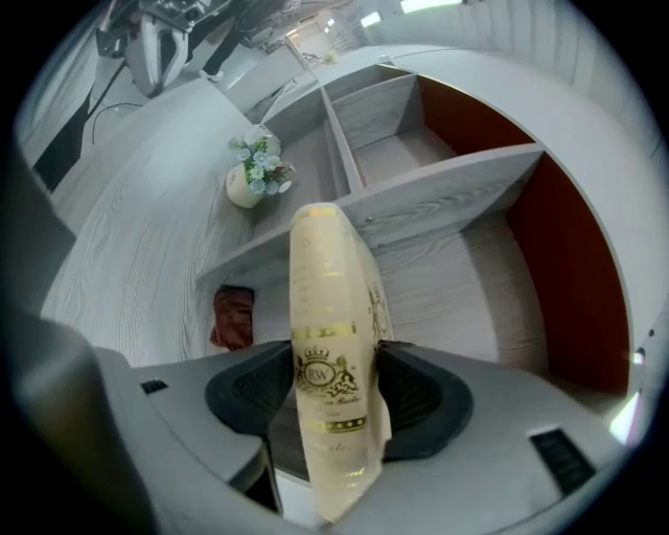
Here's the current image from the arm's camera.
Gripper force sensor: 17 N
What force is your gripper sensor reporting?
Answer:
17 N
Taking 0.2 meters as the threshold, is the point at column 404, row 190 beyond it from the camera?
Answer:
No.
How distant is the point near column 332, row 355 from the point at column 317, row 173?
Answer:
0.434 meters.
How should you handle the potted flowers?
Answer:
Gently, by the pot, keeping it upright.
what depth is the point near column 332, row 355 at
Answer:
0.079 meters.
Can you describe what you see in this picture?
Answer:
My gripper is holding a cream-coloured package with gold and dark printing in front of a pale wood-grain shelf unit, with a small pot of flowers and a dark red item nearby.
